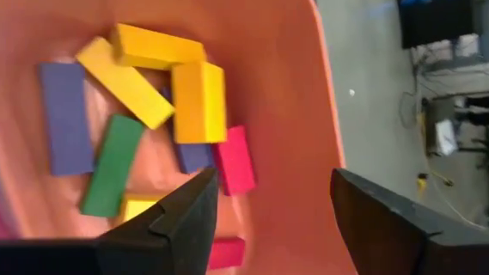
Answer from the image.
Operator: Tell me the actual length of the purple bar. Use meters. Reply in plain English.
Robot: The true length of the purple bar, not its pixel size, is 0.076 m.
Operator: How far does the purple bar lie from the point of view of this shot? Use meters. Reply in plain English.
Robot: Along the camera's viewing axis, the purple bar is 0.194 m out.
